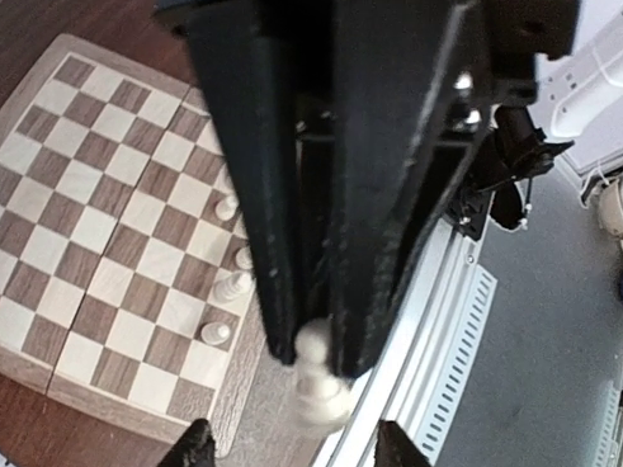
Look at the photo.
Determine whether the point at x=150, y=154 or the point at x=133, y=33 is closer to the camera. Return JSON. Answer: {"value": "point at x=150, y=154"}
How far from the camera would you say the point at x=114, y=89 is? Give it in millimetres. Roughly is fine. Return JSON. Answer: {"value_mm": 335}
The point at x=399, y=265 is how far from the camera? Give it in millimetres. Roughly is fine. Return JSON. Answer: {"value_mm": 92}
